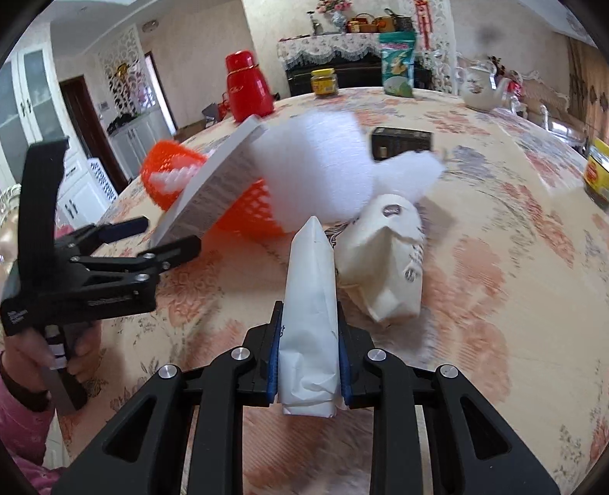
| the black box seen at (401, 143) depth (from camera) | 267 millimeters |
| point (314, 78)–the folded white paper packet seen at (310, 305) distance | 845 millimeters |
| the folded white paper packet seen at (310, 305) z-depth | 93 millimeters |
| distance from camera to point (314, 78) | 677 millimeters |
| estimated depth of the crumpled paper cup seen at (385, 262) | 115 millimeters |
| point (177, 74) depth value | 2823 millimeters |
